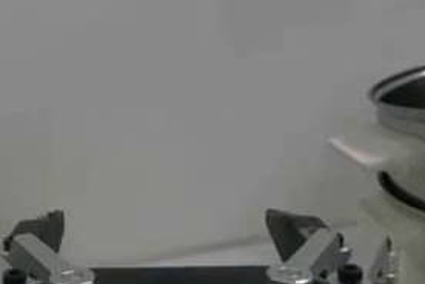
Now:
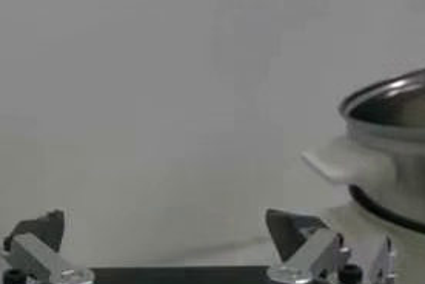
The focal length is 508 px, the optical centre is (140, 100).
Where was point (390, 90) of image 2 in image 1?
[424, 76]
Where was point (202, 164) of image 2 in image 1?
[222, 154]
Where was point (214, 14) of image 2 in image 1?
[237, 0]
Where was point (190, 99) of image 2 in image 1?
[210, 88]
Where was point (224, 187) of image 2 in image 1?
[244, 179]
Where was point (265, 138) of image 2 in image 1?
[288, 128]
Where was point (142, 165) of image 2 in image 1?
[160, 155]
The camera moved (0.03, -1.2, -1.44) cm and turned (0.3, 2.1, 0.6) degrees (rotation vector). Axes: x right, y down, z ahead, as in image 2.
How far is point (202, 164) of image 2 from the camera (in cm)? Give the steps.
In image 1: (222, 154)
Lens distortion: small
Corrected for the turn = (222, 154) rotated by (-0.3, -2.1, -0.6) degrees = (204, 156)
Parallax in y = 156 - 164 = -8 px, too small to triangulate
Estimated depth ≈ 70.0 cm
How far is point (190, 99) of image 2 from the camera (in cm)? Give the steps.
In image 1: (210, 88)
Lens distortion: small
Corrected for the turn = (210, 88) rotated by (-0.3, -2.1, -0.6) degrees = (191, 90)
Parallax in y = 90 - 99 = -9 px, too small to triangulate
Estimated depth ≈ 68.4 cm
